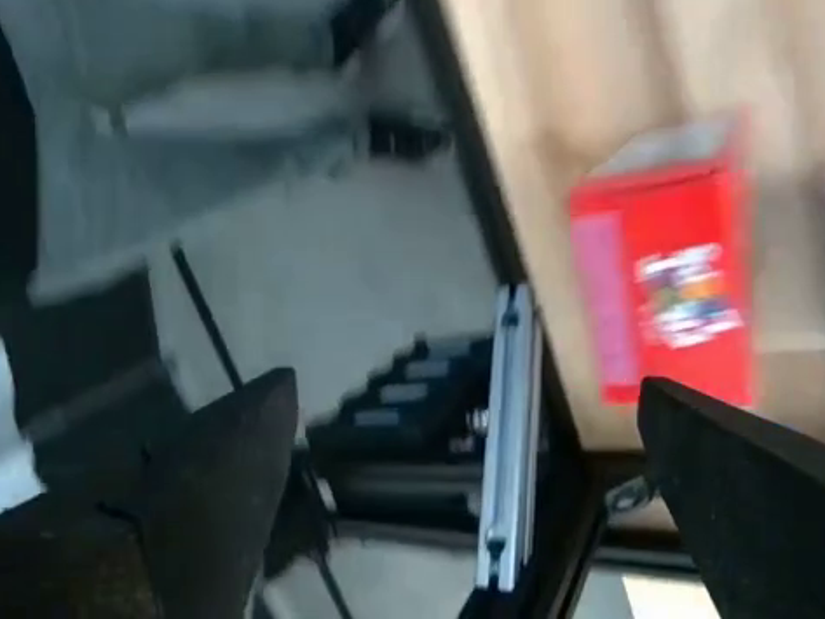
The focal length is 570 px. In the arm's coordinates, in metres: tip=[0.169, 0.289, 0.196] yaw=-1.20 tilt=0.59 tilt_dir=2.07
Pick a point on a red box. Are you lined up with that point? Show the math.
Red box: at (660, 203)
Spot straight below the gripper: (598, 274)
Offset right in the picture ≈ 0.014 m
Offset up in the picture ≈ 0.024 m
Picture right, in the arm's axes = (cos(yaw), sin(yaw)) = (cos(-1.20), sin(-1.20)) = (0.362, -0.932)
Picture up, in the arm's axes = (-sin(yaw), cos(yaw)) = (0.932, 0.362)
Move = offset right * picture right + offset up * picture up = 0.014 * (0.362, -0.932) + 0.024 * (0.932, 0.362) = (0.027, -0.004) m
New position = tip + move = (0.169, 0.289) + (0.027, -0.004) = (0.196, 0.285) m
Distance to move = sqrt(0.027^2 + (-0.004)^2) = 0.027 m
Lined up (within 0.02 m)? 0.027 >= 0.02, so no
